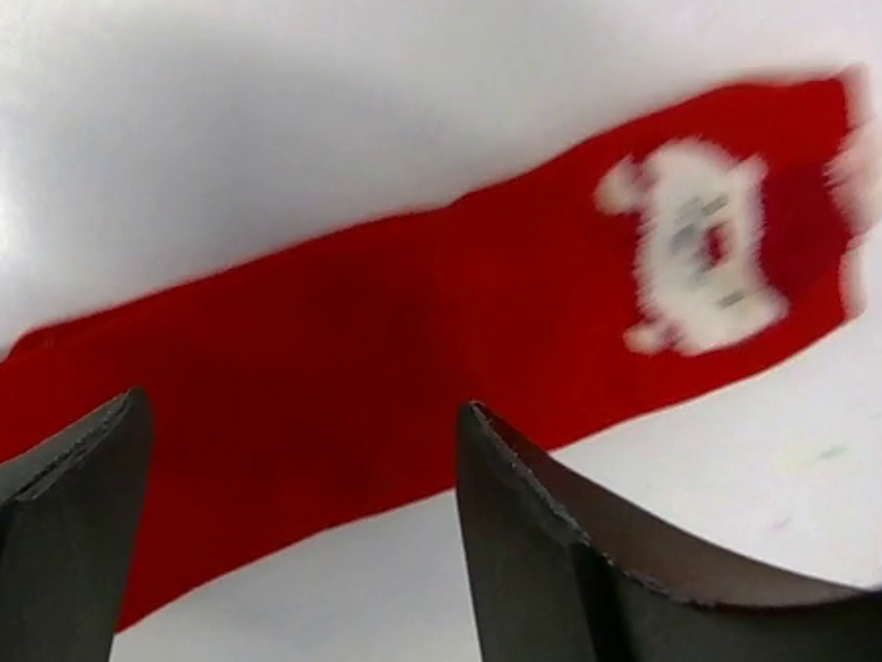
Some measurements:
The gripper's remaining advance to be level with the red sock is 2.8 inches.
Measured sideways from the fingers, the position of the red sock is 3.8 inches right.
